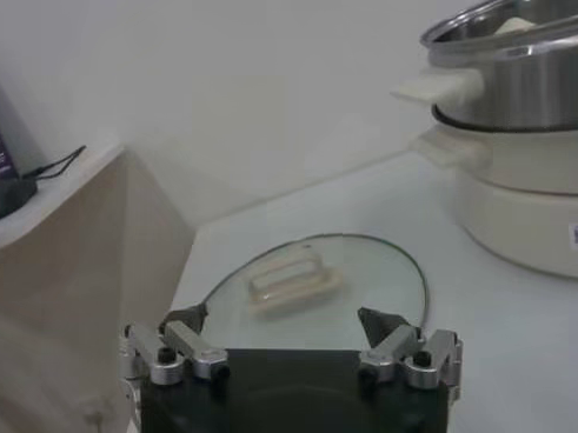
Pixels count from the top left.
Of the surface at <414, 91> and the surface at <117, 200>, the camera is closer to the surface at <414, 91>.
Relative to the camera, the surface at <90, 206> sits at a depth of 73.4 centimeters.
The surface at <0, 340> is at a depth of 87.0 centimeters.
